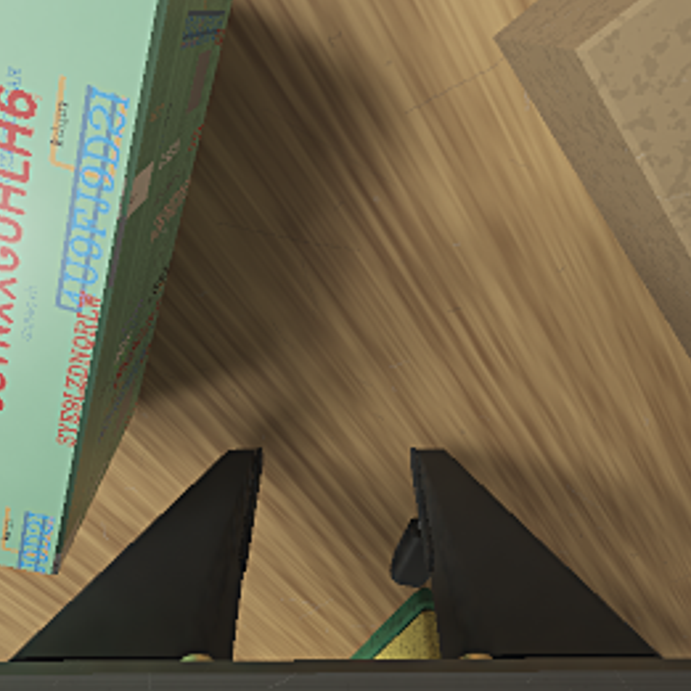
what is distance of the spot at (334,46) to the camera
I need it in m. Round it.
0.09 meters
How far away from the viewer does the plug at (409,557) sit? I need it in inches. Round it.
6 inches
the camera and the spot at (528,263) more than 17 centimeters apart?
Nope
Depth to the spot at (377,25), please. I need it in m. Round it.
0.09 meters
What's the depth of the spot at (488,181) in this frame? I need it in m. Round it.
0.11 meters
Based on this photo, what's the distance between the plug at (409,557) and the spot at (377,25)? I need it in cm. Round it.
12 centimeters
